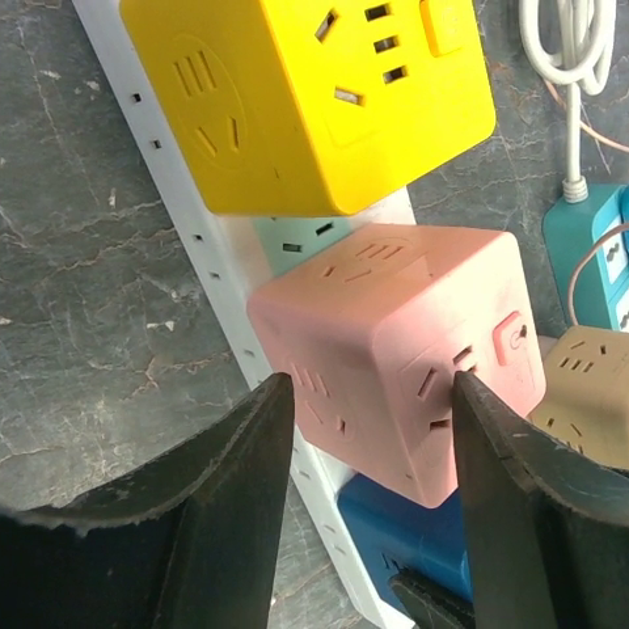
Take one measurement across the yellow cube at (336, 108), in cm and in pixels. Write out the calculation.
Physical span ~ 8.3 cm
Edges: (163, 108), (493, 108)
Apparent span = 493 - 163 = 330 px
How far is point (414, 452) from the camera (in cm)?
14.4
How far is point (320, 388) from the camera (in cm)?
15.8
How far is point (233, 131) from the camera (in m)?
0.13
